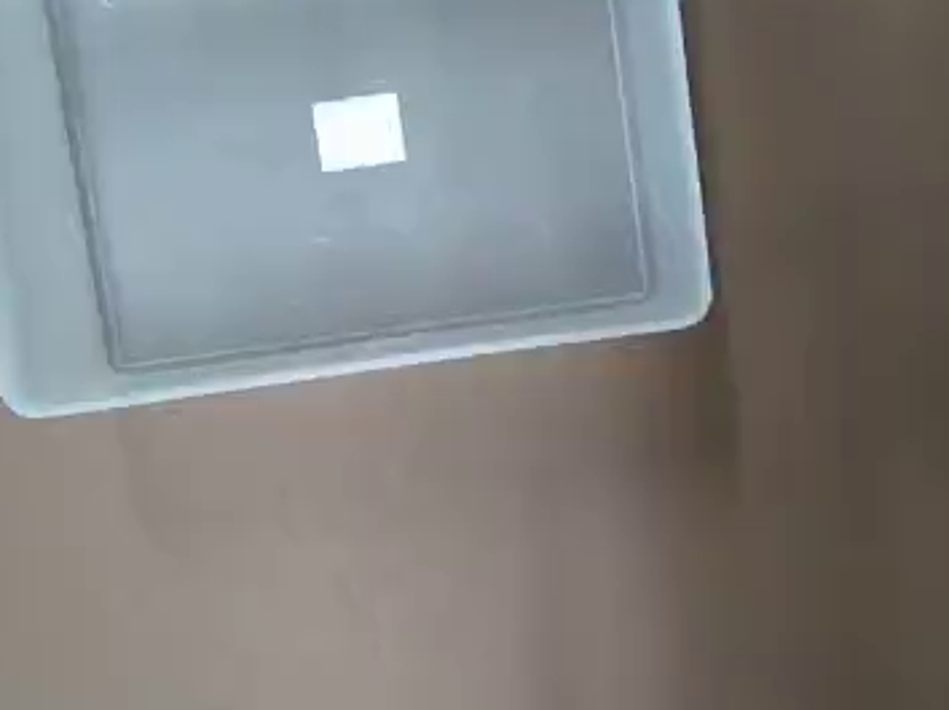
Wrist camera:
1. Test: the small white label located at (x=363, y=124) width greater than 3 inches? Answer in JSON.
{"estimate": false}
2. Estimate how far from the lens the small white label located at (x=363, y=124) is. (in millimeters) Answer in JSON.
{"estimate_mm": 553}
